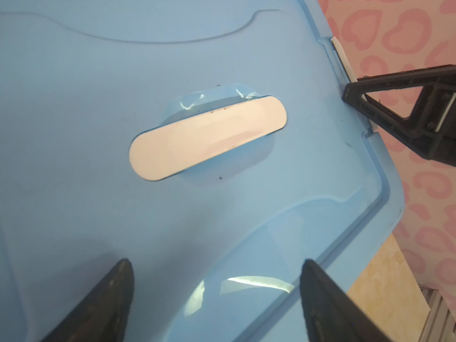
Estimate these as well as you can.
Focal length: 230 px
(1) Which way should the camera turn, left or right, for the blue lid to still be visible after whatever is at the centre of the current view has left the frame?
Options: left | right
Solution: left
(2) With x increasing to the right across the image, is the x-coordinate of the blue lid greater than that of the white handle?
Options: yes | no
Solution: no
